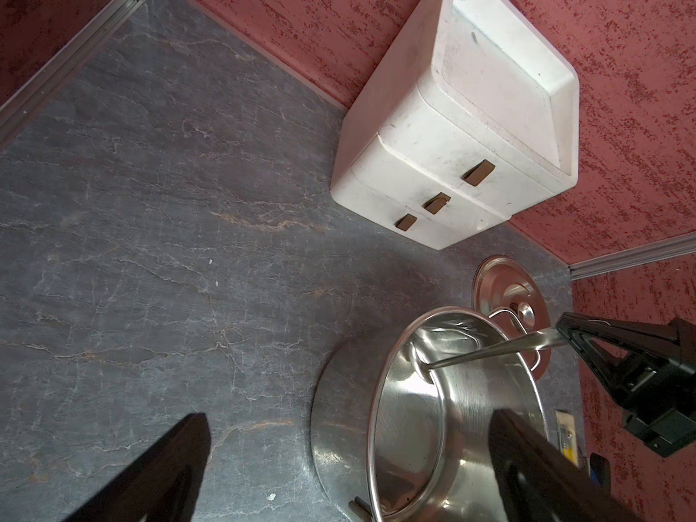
Question: Where in the image do you see the spoon, and how far from the camera (in mm)?
Answer: x=490, y=350, 368 mm

Question: At which pixel can you see a white three-drawer box, and how far away, in mm?
Answer: x=455, y=149, 368 mm

Question: Tool tip moves 300 mm along its heading. Still short of the pot at x=342, y=429 afterwards?
Answer: nope

